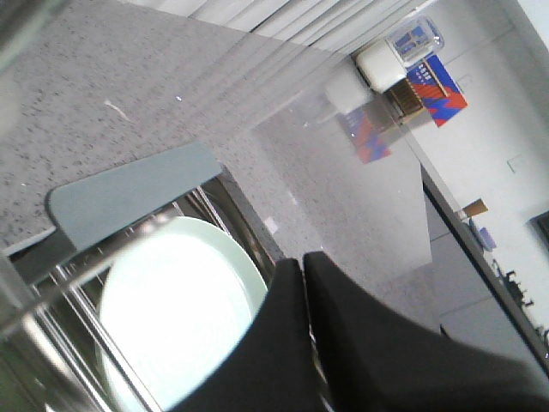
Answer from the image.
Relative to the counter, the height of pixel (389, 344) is 163 mm.
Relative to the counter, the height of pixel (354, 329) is 157 mm.
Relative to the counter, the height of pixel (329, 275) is 148 mm.
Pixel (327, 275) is 148 mm above the counter.
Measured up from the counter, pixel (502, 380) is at 178 mm.
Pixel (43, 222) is 0 mm above the counter.
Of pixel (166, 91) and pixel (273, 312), pixel (273, 312) is higher.
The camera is 188 mm above the counter.
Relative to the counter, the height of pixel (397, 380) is 166 mm.
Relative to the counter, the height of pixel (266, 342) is 145 mm.
